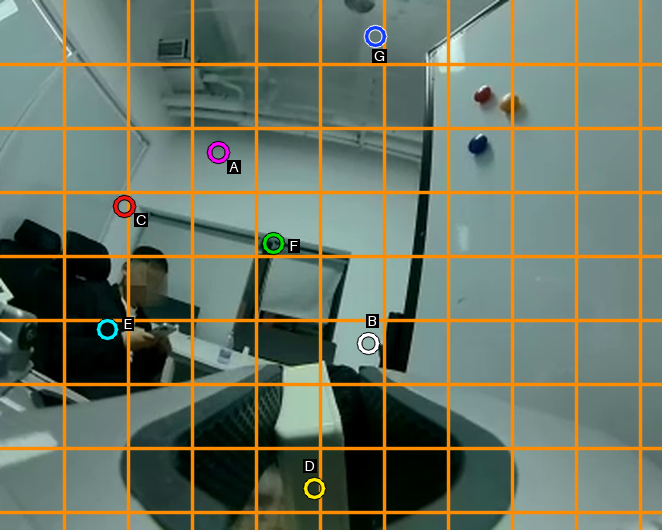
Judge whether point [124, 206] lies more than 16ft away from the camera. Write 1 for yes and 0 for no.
0
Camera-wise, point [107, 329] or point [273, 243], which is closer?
Point [107, 329]
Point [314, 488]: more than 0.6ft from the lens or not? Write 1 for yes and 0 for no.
0
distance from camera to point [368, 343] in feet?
7.1ft
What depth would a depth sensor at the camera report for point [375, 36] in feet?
5.5ft
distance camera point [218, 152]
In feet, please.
8.1ft
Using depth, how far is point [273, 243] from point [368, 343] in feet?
4.0ft
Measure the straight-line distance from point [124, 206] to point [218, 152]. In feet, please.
3.5ft
